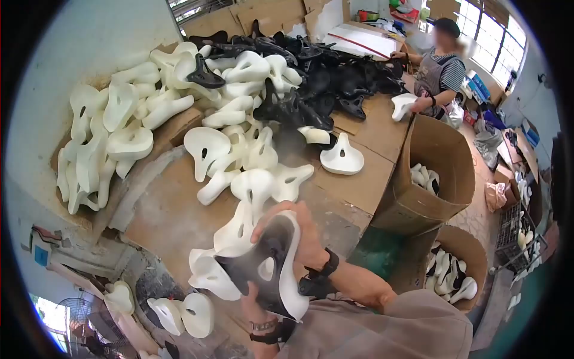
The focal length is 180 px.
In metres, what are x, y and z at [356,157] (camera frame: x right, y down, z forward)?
(0.378, -0.116, 0.930)

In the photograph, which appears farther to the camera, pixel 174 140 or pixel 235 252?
pixel 174 140

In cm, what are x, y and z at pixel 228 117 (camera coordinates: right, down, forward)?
(-27.5, -29.5, 81.7)

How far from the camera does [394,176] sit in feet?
3.153

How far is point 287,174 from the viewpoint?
889mm

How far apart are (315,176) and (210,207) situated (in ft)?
1.795

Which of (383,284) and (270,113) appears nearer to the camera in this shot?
(383,284)

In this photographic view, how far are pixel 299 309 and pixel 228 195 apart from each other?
67.1 centimetres

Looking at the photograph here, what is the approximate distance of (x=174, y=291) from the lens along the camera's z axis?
0.673 m

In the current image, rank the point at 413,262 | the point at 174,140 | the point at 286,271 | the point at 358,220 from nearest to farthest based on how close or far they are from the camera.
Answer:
the point at 286,271
the point at 174,140
the point at 358,220
the point at 413,262

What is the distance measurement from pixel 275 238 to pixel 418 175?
4.755 feet

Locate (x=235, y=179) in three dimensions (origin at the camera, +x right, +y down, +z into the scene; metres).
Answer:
(-0.234, 0.001, 0.845)

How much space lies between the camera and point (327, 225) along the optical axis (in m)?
0.801

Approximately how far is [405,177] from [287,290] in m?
0.911

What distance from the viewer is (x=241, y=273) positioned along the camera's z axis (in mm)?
354

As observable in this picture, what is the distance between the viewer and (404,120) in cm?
104.7

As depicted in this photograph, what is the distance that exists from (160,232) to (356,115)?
136.9 cm

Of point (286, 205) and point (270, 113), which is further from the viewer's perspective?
point (270, 113)

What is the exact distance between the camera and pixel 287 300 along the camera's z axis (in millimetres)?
269

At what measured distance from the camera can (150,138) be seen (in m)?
0.567

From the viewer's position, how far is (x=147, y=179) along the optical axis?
0.654 meters

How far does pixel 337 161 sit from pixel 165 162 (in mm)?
849

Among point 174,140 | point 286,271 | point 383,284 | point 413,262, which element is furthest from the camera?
point 413,262
